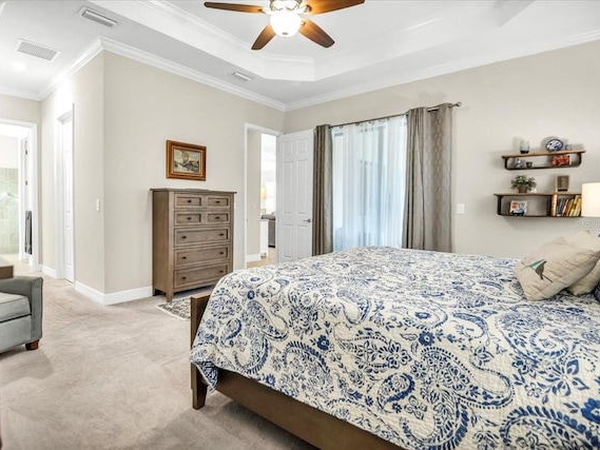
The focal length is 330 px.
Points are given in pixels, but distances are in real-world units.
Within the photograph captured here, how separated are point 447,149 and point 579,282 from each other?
267 centimetres

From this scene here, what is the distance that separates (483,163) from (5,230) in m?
8.49

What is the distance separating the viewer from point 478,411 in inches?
39.0

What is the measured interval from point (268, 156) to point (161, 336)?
853 cm

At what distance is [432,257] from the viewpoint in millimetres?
2458

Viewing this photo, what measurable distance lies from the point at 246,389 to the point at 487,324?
1.11 metres

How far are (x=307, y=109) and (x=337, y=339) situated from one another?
15.1 ft

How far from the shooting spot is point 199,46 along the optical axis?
140 inches

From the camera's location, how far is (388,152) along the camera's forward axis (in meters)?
4.31

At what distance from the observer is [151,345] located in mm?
2543

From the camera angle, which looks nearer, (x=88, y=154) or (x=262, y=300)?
(x=262, y=300)

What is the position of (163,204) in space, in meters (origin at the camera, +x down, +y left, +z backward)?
(-0.22, 1.51, -3.62)

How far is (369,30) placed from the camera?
368 centimetres

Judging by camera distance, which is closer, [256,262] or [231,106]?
[231,106]

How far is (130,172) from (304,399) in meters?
3.26

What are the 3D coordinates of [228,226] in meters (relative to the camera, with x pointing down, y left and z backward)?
(0.01, 0.92, -4.19)

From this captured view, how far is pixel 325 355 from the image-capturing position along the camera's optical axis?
4.28ft

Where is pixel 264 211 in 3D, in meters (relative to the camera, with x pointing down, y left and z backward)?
(-0.48, 1.26, -11.47)

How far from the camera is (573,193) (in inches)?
124

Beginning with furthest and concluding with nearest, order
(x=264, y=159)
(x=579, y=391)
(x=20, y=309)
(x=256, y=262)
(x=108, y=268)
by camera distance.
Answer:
(x=264, y=159), (x=256, y=262), (x=108, y=268), (x=20, y=309), (x=579, y=391)

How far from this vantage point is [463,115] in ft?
12.6

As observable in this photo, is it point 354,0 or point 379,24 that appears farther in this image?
point 379,24

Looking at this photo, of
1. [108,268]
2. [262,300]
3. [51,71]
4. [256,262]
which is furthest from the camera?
[256,262]
